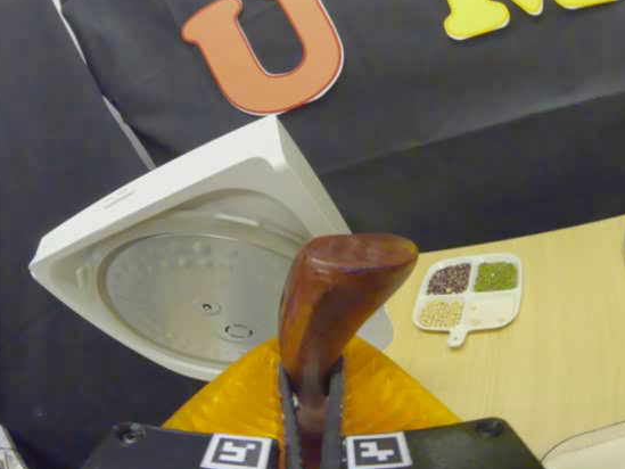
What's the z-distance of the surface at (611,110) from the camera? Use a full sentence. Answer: The depth of the surface at (611,110) is 16.3 inches.
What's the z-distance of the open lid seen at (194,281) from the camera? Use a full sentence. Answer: The depth of the open lid seen at (194,281) is 8.1 inches.
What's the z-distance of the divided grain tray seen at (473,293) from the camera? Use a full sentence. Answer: The depth of the divided grain tray seen at (473,293) is 19.4 inches.
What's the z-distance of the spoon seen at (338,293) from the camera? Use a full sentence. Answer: The depth of the spoon seen at (338,293) is 3.3 inches.
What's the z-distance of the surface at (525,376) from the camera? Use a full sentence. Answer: The depth of the surface at (525,376) is 13.6 inches.
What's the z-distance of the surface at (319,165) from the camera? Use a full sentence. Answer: The depth of the surface at (319,165) is 26.9 inches.
